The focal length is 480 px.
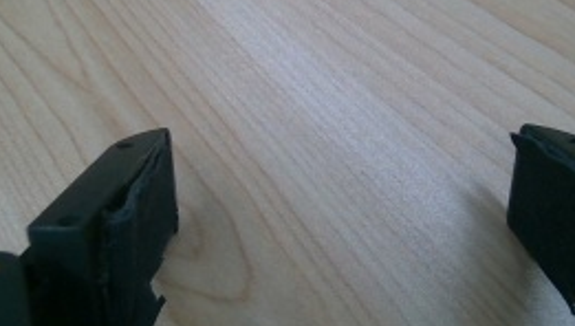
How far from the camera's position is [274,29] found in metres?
0.129

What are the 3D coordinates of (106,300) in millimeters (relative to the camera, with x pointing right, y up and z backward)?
(-24, -18, -67)

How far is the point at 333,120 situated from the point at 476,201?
3.8cm

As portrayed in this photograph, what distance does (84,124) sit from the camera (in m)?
0.119

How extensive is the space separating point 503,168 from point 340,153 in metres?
0.038

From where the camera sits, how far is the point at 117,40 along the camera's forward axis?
0.424 feet

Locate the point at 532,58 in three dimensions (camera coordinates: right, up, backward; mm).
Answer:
(65, 28, -122)

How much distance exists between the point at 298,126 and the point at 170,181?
38 mm

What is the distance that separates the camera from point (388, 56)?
124 mm

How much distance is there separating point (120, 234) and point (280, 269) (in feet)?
0.142

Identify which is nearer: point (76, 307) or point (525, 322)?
point (76, 307)

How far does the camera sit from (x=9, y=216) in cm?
10.9

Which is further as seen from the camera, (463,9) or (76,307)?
(463,9)

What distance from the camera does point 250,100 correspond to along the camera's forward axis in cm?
12.0

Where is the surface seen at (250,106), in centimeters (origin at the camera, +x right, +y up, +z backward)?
(-0.9, 1.4, -11.9)

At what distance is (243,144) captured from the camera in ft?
0.377

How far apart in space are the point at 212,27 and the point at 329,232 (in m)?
0.065

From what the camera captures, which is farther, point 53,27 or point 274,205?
point 53,27

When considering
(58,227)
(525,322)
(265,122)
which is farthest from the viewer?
(265,122)

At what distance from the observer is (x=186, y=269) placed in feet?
0.339

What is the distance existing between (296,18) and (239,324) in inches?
3.15

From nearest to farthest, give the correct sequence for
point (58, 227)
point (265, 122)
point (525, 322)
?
point (58, 227) → point (525, 322) → point (265, 122)

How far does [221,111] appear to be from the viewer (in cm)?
11.9
